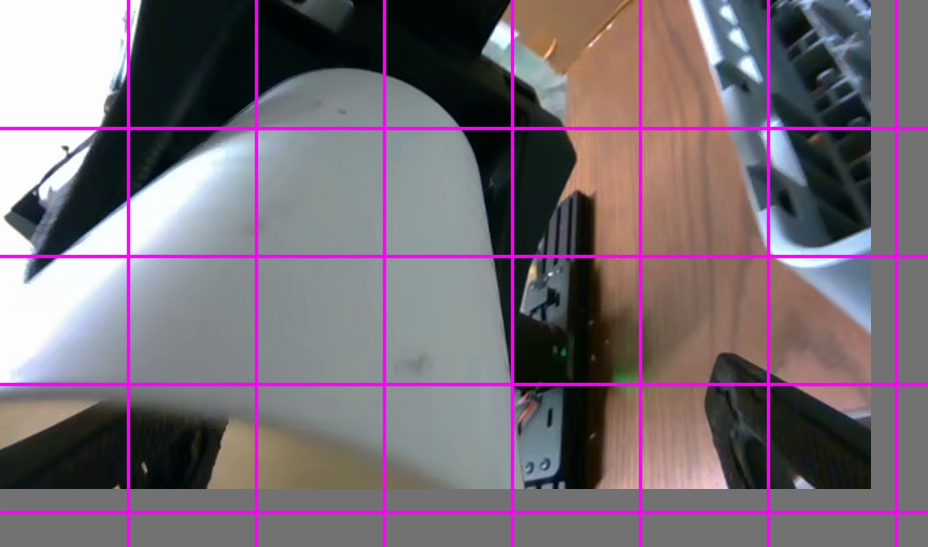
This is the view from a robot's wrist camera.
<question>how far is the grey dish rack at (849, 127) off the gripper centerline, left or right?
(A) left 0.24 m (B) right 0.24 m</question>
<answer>B</answer>
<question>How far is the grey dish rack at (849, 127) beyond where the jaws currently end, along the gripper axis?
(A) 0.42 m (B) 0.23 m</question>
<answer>B</answer>
